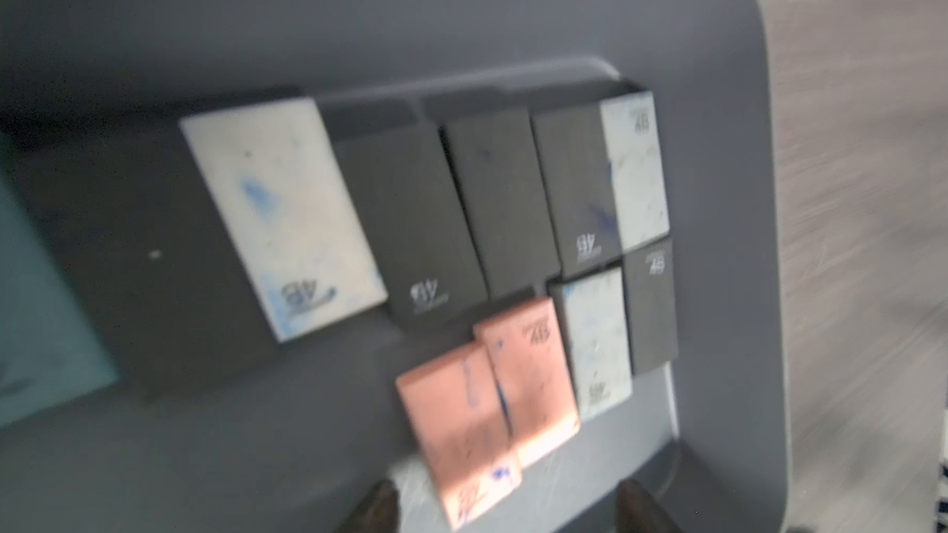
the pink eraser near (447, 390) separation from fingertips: 3.2 cm
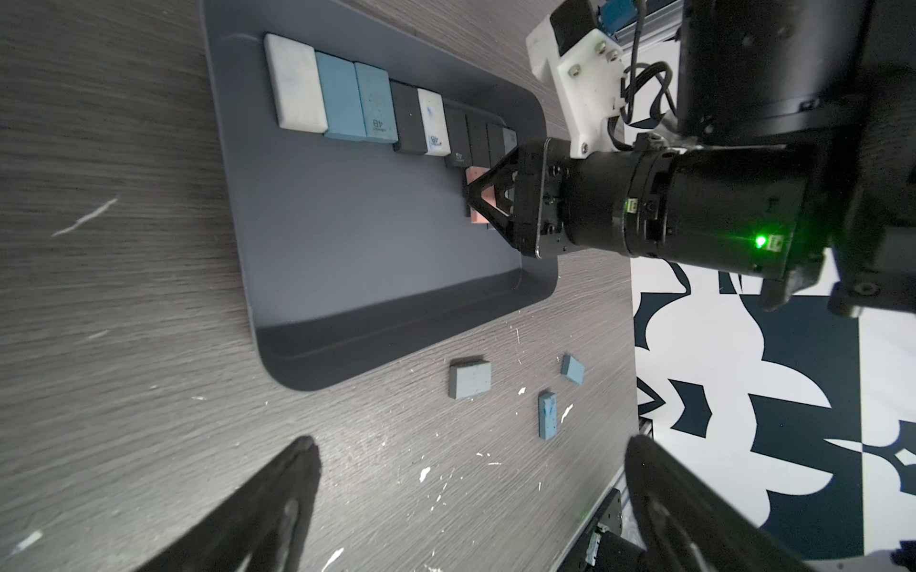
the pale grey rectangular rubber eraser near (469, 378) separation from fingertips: 18.8 cm
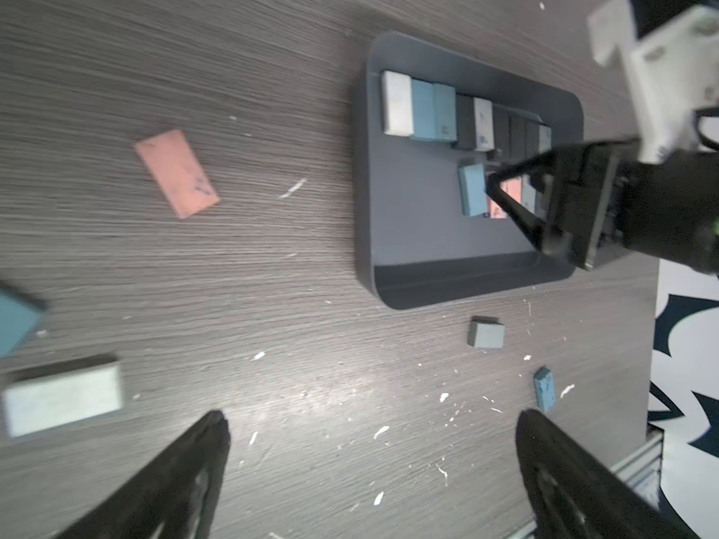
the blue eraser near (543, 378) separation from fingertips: 37.0 cm
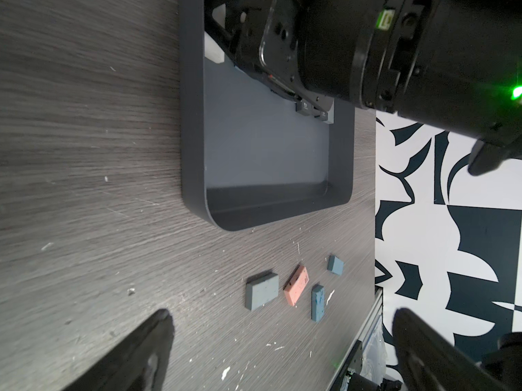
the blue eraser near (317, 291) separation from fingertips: 28.6 cm
